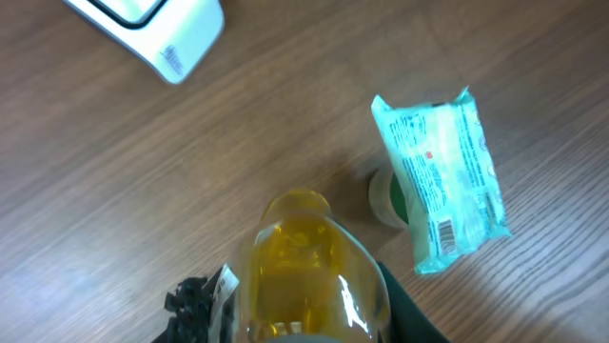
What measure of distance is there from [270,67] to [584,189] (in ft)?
1.245

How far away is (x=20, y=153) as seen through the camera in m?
0.286

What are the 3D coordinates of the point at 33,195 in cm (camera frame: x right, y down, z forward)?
(-25.1, 2.2, 28.3)

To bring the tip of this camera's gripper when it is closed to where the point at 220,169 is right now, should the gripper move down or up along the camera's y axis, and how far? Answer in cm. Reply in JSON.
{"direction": "up", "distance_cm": 3.7}

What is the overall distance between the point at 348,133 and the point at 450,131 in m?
0.124

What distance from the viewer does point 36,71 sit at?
29.7 centimetres

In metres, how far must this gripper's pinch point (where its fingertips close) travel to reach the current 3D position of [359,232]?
0.226

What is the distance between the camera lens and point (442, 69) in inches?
13.61

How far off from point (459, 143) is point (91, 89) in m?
0.334

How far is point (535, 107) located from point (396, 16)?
192mm

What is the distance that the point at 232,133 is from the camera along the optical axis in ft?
1.018

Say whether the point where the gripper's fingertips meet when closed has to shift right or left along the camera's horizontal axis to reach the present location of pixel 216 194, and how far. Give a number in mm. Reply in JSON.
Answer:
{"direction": "left", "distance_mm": 85}

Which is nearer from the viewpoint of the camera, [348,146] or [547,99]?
[348,146]

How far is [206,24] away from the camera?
0.939 ft

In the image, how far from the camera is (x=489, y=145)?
0.341 meters

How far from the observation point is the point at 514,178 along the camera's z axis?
340 mm

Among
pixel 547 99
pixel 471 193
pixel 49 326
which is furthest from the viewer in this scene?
pixel 547 99

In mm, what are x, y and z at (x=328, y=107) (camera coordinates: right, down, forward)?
(25, -68, 325)

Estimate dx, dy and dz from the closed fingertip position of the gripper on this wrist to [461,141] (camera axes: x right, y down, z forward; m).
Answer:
(0.110, -0.055, 0.119)

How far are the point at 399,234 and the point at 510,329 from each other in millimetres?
155

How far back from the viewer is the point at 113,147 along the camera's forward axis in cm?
29.6

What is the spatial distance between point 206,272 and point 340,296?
0.840ft

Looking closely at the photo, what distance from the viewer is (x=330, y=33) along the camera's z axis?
336mm

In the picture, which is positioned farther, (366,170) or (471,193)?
(366,170)

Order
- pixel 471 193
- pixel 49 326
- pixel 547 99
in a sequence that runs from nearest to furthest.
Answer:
pixel 471 193 → pixel 49 326 → pixel 547 99

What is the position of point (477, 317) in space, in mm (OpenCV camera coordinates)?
(179, 151, 317)

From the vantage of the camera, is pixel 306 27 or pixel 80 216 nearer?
pixel 80 216
